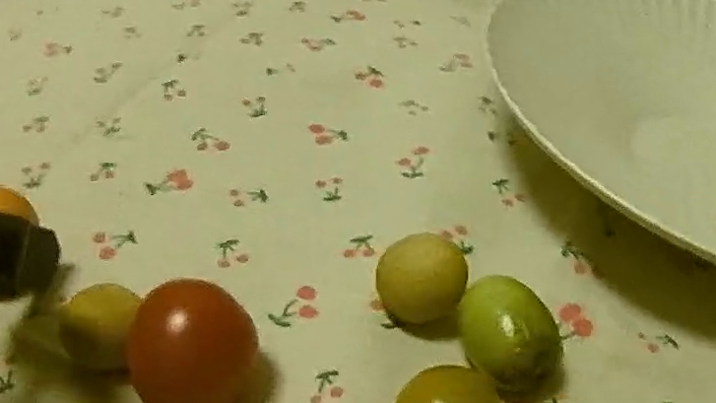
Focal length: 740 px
Query: If the pale yellow fruit at (420, 276) were in the middle of the frame, which direction, left or right, would the camera turn to put the red tomato at (190, 349) there instead?
Result: left
Query: Which way should I slide the crop box to centre the green fruit at (508, 332), left or right?
Result: right
Query: Suppose the image is cut down the middle and the two halves trade places. Would the green fruit at (508, 332) then sit in the right-hand half?
Result: no
Query: Suppose a robot labels objects in order along a horizontal pass, and the red tomato at (190, 349) gets a later label than the pale yellow fruit at (420, 276). Did it start at the left or right?
Result: right
